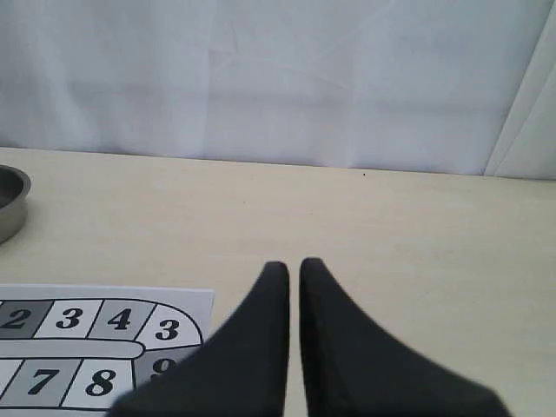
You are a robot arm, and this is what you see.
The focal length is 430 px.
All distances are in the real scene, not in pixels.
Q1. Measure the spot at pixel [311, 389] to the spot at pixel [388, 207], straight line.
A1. Approximately 54.4 cm.

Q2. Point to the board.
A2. [195, 299]

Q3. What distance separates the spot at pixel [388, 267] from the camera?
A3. The spot at pixel [388, 267] sits about 48.9 cm away.

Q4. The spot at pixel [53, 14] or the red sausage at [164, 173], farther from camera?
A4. I can't answer that: there isn't a red sausage in the photo.

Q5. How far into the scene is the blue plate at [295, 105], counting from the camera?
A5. I can't tell, because I don't see any blue plate.

